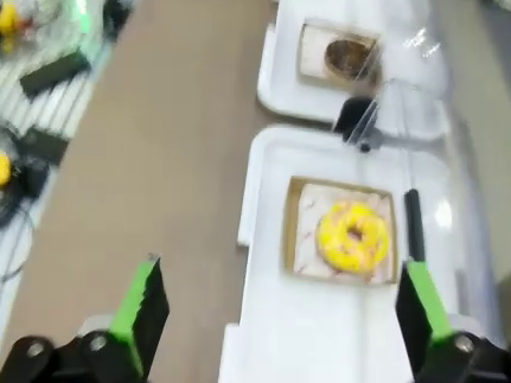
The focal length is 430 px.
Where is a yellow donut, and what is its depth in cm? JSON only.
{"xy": [353, 235], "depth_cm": 52.5}
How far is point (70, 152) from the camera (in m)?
0.569
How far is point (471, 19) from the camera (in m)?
2.457
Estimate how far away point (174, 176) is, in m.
0.572
